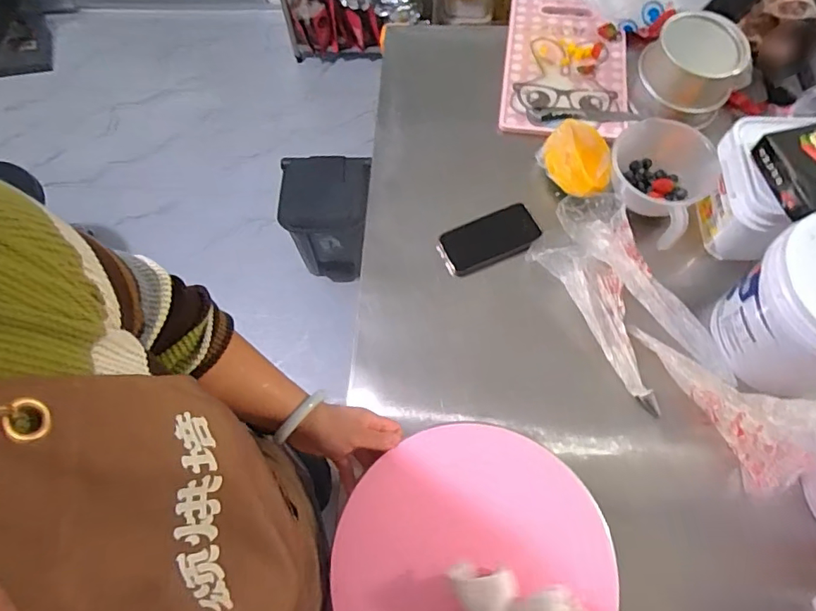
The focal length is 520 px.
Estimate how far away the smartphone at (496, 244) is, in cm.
83.2
